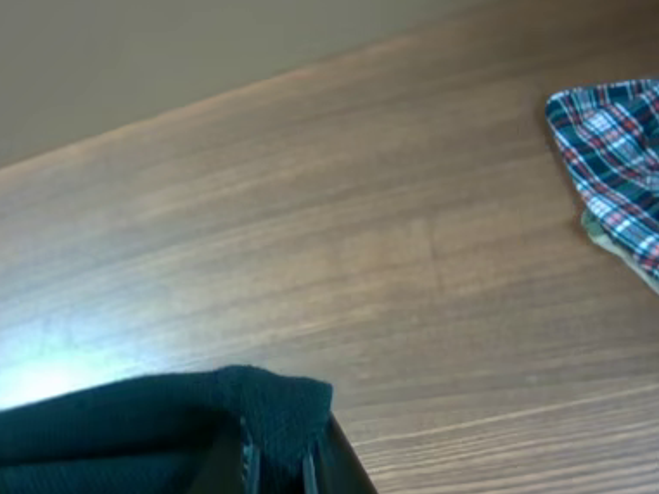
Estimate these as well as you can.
Comparing point (184, 151) and point (606, 449), the more distant object is point (184, 151).
In camera coordinates, point (6, 125) has a depth of 0.76 metres.
The camera sees point (146, 310) at a depth of 0.66 metres.
The camera sees point (345, 194) at a depth of 0.67 metres.
